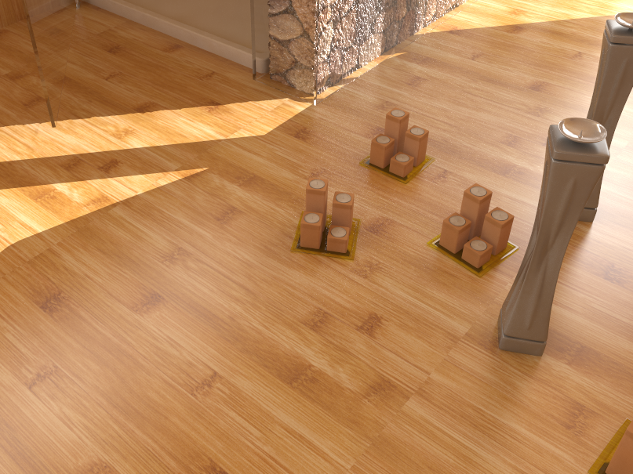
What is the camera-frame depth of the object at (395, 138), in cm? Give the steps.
Edges: (405, 110), (375, 169)
Physical size across the line of sight ≈ 16.9 cm
Size in pixels = sqrt((405 - 375)^2 + (169 - 110)^2) = 66 px
Focal length ≈ 700 px
Depth = focal length * physical size / size in pixels = 700 * 16.9 / 66 = 179.2 cm
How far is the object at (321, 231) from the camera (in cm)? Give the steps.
Edges: (322, 177), (309, 253)
Physical size across the line of sight ≈ 17.2 cm
Size in pixels = sqrt((322 - 309)^2 + (253 - 177)^2) = 77 px
Depth = focal length * physical size / size in pixels = 700 * 17.2 / 77 = 156.4 cm
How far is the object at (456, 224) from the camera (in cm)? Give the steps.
Edges: (491, 191), (445, 255)
Physical size across the line of sight ≈ 17.0 cm
Size in pixels = sqrt((491 - 445)^2 + (255 - 191)^2) = 79 px
Depth = focal length * physical size / size in pixels = 700 * 17.0 / 79 = 150.6 cm
